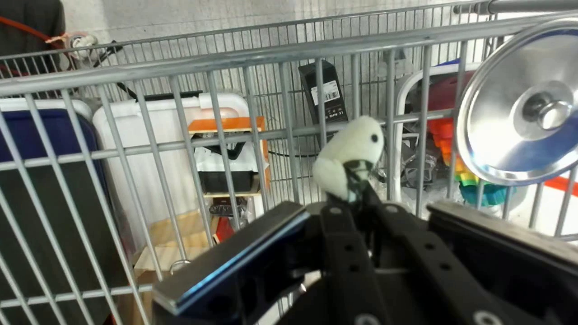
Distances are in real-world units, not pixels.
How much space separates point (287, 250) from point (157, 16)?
891mm

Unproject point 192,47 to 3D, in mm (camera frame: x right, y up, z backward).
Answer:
(-250, 301, -861)

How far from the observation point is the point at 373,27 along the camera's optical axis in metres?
0.85

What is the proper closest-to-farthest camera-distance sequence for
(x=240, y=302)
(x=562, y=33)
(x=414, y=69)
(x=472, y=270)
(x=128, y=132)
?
(x=240, y=302)
(x=472, y=270)
(x=562, y=33)
(x=128, y=132)
(x=414, y=69)

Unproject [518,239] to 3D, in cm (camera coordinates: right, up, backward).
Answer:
(7.4, -2.5, -10.6)

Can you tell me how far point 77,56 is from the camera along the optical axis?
2.777 feet

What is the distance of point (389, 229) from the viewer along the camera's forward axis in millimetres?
119

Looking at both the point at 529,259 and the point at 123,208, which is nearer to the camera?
the point at 529,259

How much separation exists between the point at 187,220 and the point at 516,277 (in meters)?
0.73

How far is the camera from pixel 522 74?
181 mm

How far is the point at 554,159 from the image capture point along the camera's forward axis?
192 mm

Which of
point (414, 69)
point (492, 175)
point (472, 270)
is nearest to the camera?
point (472, 270)

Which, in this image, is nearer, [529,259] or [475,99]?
[529,259]

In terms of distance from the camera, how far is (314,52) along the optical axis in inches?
7.38

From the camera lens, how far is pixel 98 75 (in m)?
0.19

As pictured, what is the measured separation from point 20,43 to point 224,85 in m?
0.48

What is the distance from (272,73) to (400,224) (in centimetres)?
78.8

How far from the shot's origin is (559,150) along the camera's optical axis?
0.626 feet

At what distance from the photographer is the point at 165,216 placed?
2.319 ft

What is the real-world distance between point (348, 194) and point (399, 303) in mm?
67

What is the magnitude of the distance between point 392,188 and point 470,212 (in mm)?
585

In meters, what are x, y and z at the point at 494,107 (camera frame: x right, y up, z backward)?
(0.117, 0.032, -0.188)

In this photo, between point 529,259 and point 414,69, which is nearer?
point 529,259
